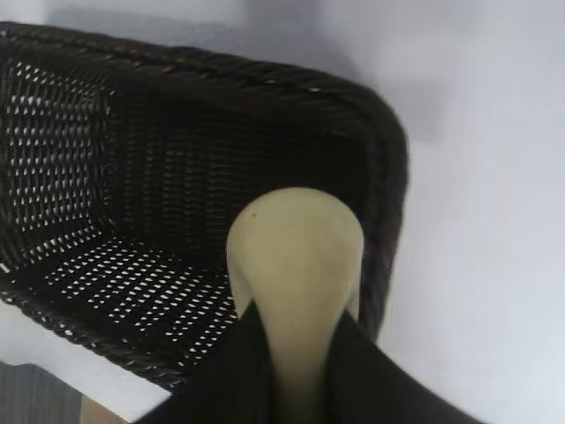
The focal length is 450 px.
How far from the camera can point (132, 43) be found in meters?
0.225

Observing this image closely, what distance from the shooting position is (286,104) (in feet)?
0.644

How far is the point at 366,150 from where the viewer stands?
182 millimetres

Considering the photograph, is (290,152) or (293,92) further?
(290,152)

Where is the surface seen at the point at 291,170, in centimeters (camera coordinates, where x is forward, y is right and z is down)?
(29.9, 0.4, -2.1)

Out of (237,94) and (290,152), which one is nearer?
(237,94)

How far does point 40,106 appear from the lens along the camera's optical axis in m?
0.317

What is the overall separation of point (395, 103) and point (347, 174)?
5.1cm

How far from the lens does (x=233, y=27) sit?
0.313 m

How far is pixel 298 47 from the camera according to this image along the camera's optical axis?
11.65 inches

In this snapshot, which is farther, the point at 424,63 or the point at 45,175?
the point at 45,175

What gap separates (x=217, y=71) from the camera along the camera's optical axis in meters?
0.204

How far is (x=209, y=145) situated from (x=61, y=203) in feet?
0.414

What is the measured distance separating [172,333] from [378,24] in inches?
9.00

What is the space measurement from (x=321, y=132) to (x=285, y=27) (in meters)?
0.074

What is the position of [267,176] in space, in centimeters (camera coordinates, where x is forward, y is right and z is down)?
(30.6, -1.2, -1.8)

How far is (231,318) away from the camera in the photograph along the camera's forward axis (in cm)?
29.8

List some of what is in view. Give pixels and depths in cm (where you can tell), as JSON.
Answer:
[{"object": "basket", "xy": [177, 195], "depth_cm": 33.6}, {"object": "egg yolk pastry", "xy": [296, 266]}]
